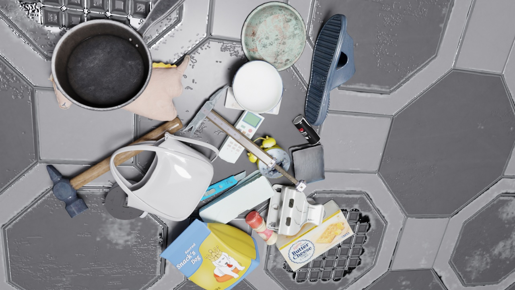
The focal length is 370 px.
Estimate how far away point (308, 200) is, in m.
1.02
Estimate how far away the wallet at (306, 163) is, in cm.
98.4
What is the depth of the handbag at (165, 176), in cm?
84.4
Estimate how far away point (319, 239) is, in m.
1.03
